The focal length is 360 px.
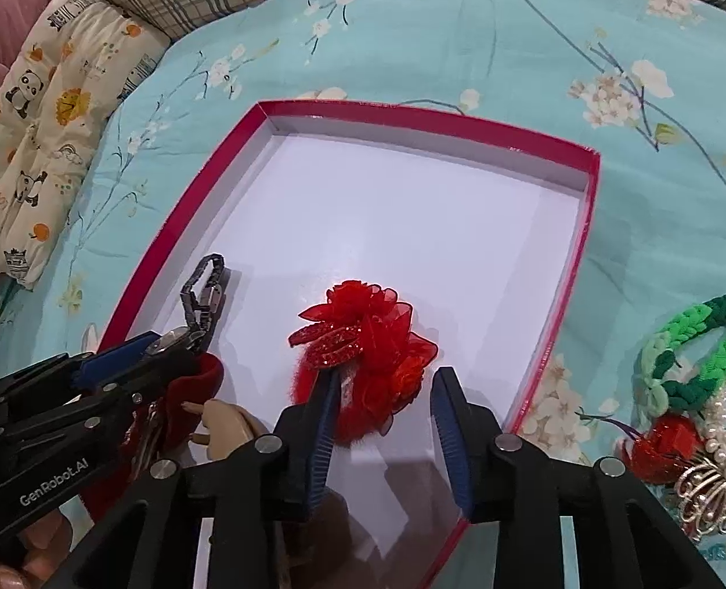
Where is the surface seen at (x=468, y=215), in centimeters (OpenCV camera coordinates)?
(4.8, -3.6, 15.7)

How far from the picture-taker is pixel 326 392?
0.354 ft

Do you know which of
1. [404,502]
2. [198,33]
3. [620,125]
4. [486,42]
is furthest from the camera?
[198,33]

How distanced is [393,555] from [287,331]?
0.110 m

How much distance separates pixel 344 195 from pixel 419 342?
0.092m

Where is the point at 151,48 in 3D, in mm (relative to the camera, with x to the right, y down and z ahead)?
(-311, -349, 358)

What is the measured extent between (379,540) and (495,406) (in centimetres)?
7.0

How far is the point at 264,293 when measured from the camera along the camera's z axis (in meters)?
0.179

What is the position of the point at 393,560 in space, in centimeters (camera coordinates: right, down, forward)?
(1.0, 10.4, 11.1)

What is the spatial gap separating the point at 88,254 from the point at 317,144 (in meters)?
0.256

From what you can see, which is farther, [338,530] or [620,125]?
[620,125]

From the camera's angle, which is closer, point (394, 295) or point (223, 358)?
point (394, 295)

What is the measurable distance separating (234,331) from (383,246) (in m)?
0.087

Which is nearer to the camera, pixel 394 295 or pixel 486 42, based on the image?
pixel 394 295

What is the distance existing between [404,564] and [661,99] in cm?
27.0

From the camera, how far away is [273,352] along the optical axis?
164 mm

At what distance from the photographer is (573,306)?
0.434ft

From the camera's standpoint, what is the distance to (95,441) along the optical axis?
0.291 ft

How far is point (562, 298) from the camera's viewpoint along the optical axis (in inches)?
4.11

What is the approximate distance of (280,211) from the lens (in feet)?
0.645

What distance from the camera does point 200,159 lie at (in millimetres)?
248

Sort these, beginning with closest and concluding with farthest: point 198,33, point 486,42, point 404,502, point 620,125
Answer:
point 404,502 → point 620,125 → point 486,42 → point 198,33

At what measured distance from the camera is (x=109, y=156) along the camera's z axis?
1.065 ft
